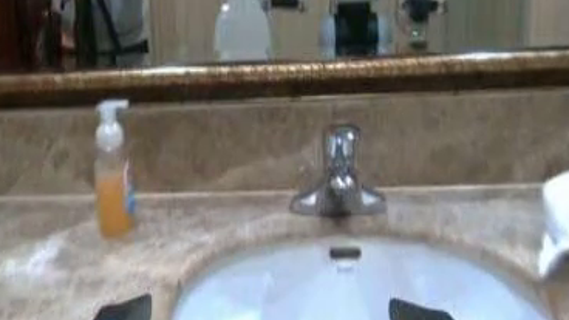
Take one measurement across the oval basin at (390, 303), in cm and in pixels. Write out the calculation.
Physical size ≈ 44.4 cm
Opposite edges: (177, 297), (548, 309)
Size in pixels = √((548 − 177)² + (309 − 297)²) = 371 px
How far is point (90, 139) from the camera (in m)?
0.87
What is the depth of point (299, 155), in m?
0.85
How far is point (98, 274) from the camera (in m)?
0.67
